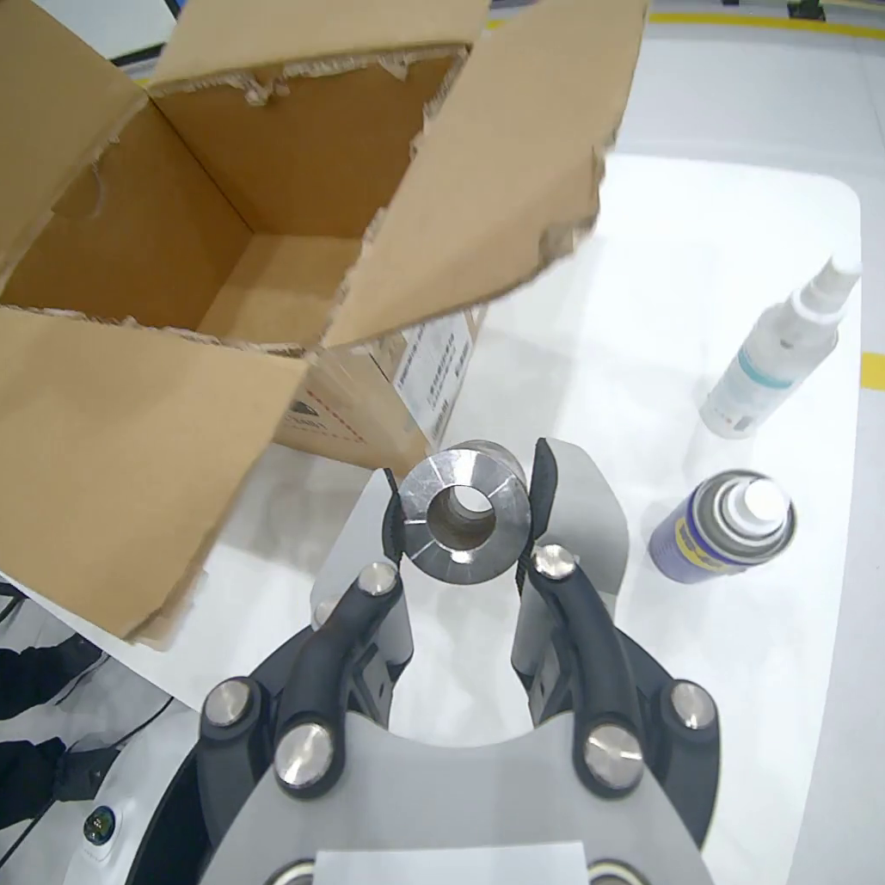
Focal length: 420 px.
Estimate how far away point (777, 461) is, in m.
0.280
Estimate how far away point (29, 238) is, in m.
0.288
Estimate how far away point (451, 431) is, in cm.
33.6
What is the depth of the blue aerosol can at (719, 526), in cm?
19.3
